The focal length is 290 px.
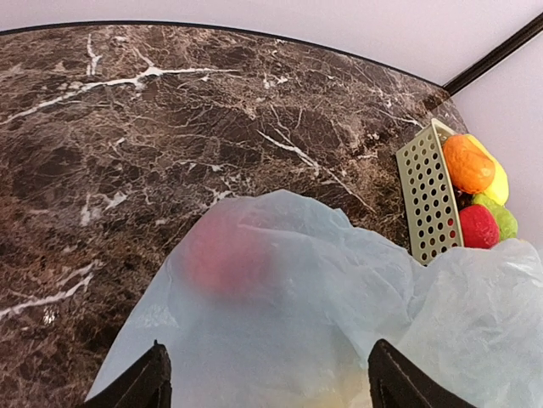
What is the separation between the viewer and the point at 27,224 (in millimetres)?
176

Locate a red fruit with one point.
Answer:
(225,255)

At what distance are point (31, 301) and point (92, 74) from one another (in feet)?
0.720

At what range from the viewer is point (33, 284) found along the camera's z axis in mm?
165

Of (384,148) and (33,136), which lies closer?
(33,136)

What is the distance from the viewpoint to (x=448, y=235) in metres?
0.289

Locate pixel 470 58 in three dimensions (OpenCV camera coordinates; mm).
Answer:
(549, -390, 571)

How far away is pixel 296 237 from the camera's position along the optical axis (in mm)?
178

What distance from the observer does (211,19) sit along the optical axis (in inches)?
13.73

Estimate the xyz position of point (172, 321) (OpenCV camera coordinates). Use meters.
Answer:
(-0.062, 0.078, 0.179)

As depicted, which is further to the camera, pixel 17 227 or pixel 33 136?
pixel 33 136

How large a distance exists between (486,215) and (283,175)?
9.63 inches

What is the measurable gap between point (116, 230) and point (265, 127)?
18.7cm

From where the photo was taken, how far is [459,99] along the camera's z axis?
69.1 cm

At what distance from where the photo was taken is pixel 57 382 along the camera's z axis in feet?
0.484

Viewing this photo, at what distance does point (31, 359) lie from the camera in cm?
14.5

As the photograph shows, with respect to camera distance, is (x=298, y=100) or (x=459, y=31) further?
(x=459, y=31)

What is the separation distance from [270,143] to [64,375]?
0.287 metres
